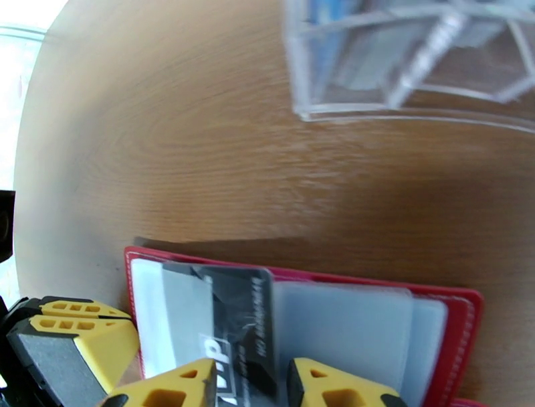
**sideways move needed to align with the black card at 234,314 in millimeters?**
left: 12

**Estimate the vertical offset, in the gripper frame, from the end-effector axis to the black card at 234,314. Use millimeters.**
up: 12

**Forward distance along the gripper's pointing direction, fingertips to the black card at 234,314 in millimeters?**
12

